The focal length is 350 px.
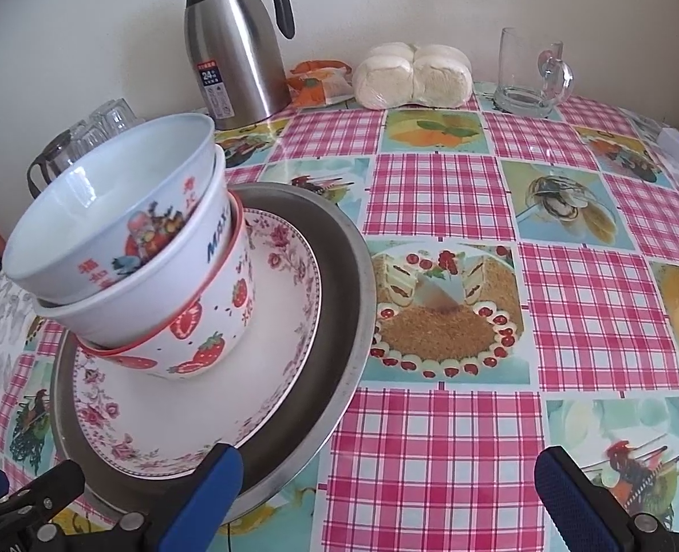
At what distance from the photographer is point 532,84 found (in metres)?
0.38

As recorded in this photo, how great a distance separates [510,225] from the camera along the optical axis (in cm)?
26.6

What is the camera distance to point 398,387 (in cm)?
19.9

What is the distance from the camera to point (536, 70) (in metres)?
0.36

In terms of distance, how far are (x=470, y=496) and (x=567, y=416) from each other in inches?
3.04

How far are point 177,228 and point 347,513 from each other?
0.16 meters

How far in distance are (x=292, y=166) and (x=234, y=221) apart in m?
0.22

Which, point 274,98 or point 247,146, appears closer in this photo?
point 247,146

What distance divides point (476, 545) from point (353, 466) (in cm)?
8.2

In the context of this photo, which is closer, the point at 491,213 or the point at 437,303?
the point at 437,303

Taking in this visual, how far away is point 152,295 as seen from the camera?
0.400 ft

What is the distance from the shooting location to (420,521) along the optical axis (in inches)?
5.77

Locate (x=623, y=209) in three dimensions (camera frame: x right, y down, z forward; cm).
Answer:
(27.2, -8.2, 26.1)

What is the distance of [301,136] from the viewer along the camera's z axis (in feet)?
1.35

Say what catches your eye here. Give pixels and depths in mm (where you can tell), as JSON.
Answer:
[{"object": "orange snack packet", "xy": [319, 83], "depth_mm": 438}, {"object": "steel thermos jug", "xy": [233, 42]}, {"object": "glass mug", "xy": [531, 72]}]

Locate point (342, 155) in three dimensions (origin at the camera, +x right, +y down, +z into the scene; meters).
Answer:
(0.001, -0.131, 0.367)

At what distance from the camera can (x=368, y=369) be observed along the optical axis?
210 mm
